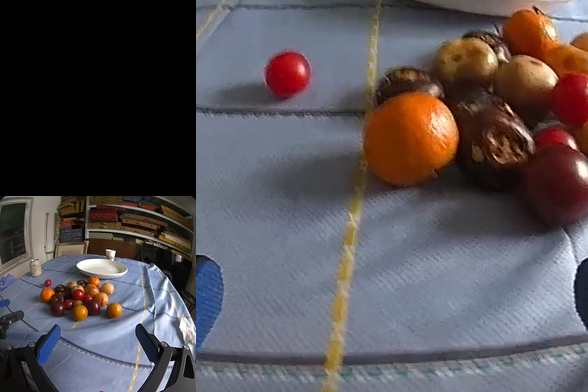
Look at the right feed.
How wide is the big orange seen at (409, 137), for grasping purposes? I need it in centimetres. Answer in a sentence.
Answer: The real width of the big orange seen at (409, 137) is roughly 4.5 cm.
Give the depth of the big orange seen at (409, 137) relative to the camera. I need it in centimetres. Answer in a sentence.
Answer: From where the picture was taken, the big orange seen at (409, 137) is about 19.6 cm away.
